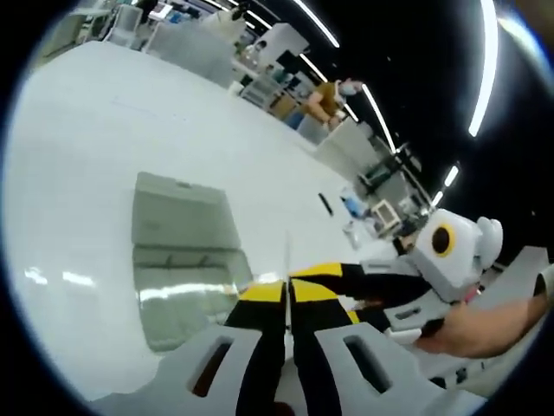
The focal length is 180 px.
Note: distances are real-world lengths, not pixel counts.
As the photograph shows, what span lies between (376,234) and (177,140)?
116.5cm

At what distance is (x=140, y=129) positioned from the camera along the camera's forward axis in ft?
0.96

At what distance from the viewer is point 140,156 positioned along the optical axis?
0.26 meters

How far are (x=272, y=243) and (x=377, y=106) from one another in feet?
16.72

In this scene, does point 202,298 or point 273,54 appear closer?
point 202,298

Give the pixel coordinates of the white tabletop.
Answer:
[105,120]

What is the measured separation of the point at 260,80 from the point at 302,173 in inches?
96.82

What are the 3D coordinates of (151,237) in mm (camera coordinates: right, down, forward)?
(-168, 45, 182)

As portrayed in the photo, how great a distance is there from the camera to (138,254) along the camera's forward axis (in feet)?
0.52

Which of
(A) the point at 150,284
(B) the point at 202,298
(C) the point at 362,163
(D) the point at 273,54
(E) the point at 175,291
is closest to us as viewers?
(A) the point at 150,284

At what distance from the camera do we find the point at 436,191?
385.5 centimetres

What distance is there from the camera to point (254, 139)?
68.9 cm

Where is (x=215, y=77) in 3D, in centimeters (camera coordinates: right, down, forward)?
(-45.0, -80.1, 93.4)

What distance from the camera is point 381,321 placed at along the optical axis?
9.4cm

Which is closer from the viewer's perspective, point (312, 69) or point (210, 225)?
point (210, 225)

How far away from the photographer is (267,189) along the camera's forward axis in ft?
1.70

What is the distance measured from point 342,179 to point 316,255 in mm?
1097

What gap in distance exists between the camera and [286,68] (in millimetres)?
3396
